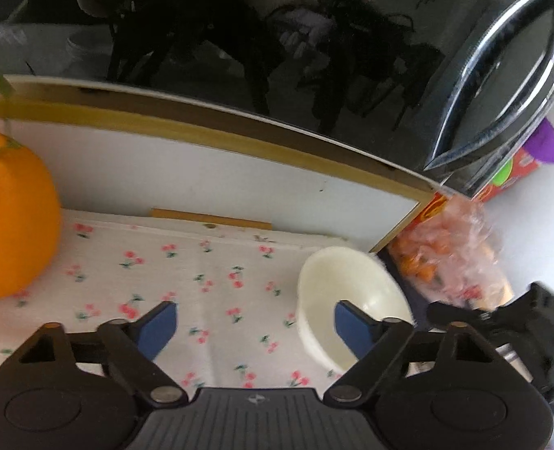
Operator: Find the distance between point column 461, row 437 and the camera. [cm] Format: JSON
Robot: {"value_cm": 3.9}
Operator: Estimate the camera's range to point column 401, row 146. [cm] Format: JSON
Robot: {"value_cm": 21.3}
Operator: What's the camera depth reading for point column 122, row 243 (cm)? Format: JSON
Robot: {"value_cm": 20.3}
Operator: Check which of point column 231, row 246 and point column 197, row 303 is farther from the camera. Format: JSON
Robot: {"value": "point column 231, row 246"}
Operator: Report the point-to-point distance between point column 461, row 437 and point column 401, row 146. [cm] Format: JSON
Robot: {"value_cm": 20.9}
Operator: How long would a straight line from point column 450, row 236 to point column 122, row 243 be (cm)? Format: JSON
Robot: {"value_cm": 51.9}
Operator: Depth reading at point column 450, row 236 (cm)? Format: JSON
Robot: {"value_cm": 49.0}
